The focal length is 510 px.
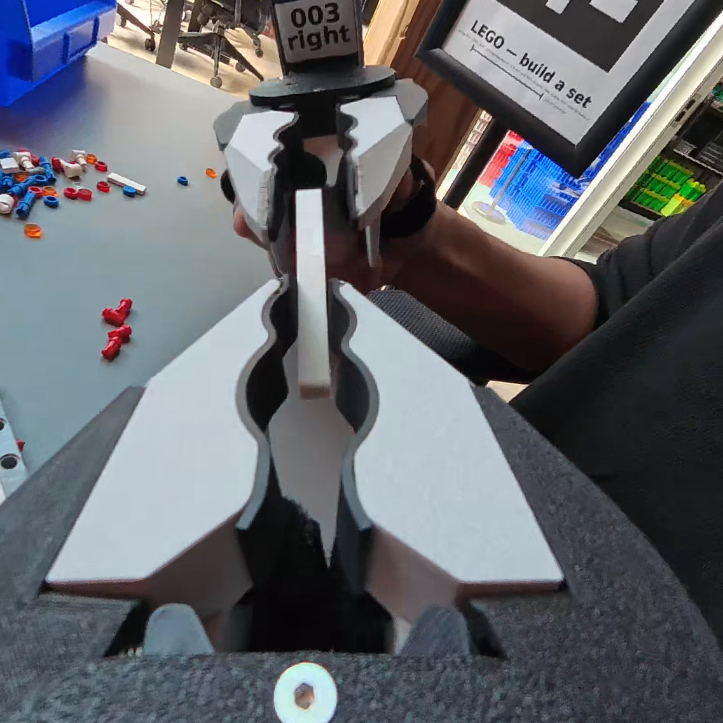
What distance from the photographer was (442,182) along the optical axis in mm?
826

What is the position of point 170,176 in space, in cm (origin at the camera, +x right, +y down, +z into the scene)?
(-14.2, -13.8, 36.1)

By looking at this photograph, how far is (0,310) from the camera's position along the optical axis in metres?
0.209

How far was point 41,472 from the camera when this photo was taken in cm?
7.6

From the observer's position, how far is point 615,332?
0.921ft

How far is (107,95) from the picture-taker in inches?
16.42

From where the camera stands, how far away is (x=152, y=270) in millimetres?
274

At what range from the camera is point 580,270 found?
0.441 m

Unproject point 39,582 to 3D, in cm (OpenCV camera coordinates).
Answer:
(-4.0, 2.7, 6.1)

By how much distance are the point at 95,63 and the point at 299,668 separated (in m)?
0.567

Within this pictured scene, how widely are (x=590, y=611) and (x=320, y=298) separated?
0.094 meters

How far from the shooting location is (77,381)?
0.664ft

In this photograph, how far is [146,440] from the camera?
82 mm

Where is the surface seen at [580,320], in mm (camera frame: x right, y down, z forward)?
(167, -34, 415)
